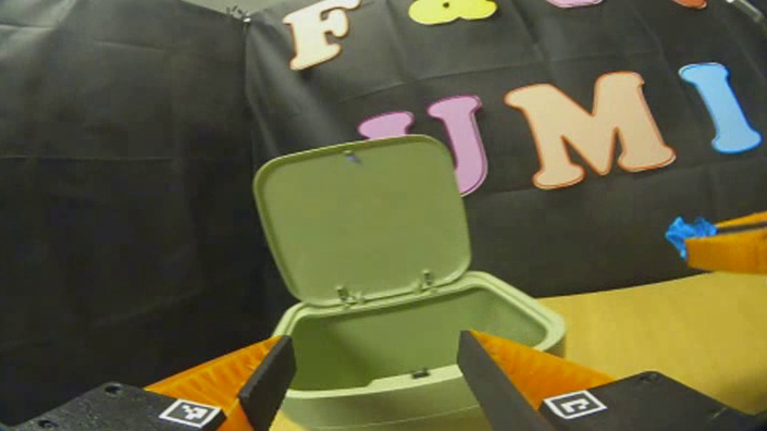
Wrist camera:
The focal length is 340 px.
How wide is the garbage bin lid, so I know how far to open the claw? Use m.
Roughly 0.212 metres.
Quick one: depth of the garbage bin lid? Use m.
0.355 metres or so.
